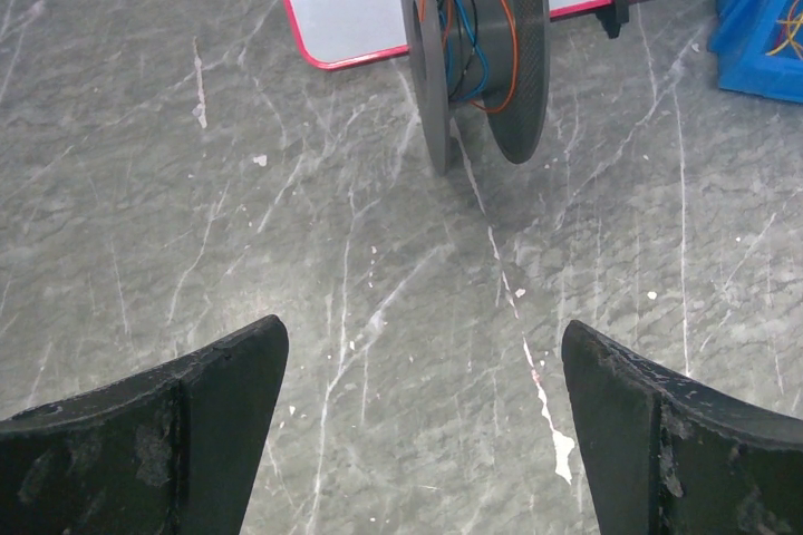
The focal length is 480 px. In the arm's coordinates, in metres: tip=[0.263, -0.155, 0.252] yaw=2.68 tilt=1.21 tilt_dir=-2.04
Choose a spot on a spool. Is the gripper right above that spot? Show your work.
Spool: at (465, 47)
Going straight down, the gripper lands at: (424, 390)
Gap right in the image ≈ 0.023 m
Gap up in the image ≈ 0.215 m
Image right, in the arm's axes = (cos(yaw), sin(yaw)) = (cos(2.68), sin(2.68)) = (-0.895, 0.445)
Image up, in the arm's axes = (-sin(yaw), cos(yaw)) = (-0.445, -0.895)
Move = gap right × image right + gap up × image up = 0.023 × (-0.895, 0.445) + 0.215 × (-0.445, -0.895) = (-0.116, -0.182) m
Target = tip + move = (0.263, -0.155) + (-0.116, -0.182) = (0.147, -0.337) m
Distance to move = √((-0.116)² + (-0.182)²) = 0.216 m
Lined up (within 0.02 m)? 0.216 ≥ 0.02, so no
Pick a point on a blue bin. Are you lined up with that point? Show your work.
Blue bin: at (780, 77)
Going straight down, the gripper lands at: (424, 390)
Gap right in the image ≈ 0.302 m
Gap up in the image ≈ 0.263 m
Image right, in the arm's axes = (cos(yaw), sin(yaw)) = (cos(2.68), sin(2.68)) = (-0.895, 0.445)
Image up, in the arm's axes = (-sin(yaw), cos(yaw)) = (-0.445, -0.895)
Move = gap right × image right + gap up × image up = 0.302 × (-0.895, 0.445) + 0.263 × (-0.445, -0.895) = (-0.387, -0.101) m
Target = tip + move = (0.263, -0.155) + (-0.387, -0.101) = (-0.124, -0.256) m
Distance to move = √((-0.387)² + (-0.101)²) = 0.400 m
Lined up (within 0.02 m)? 0.400 ≥ 0.02, so no
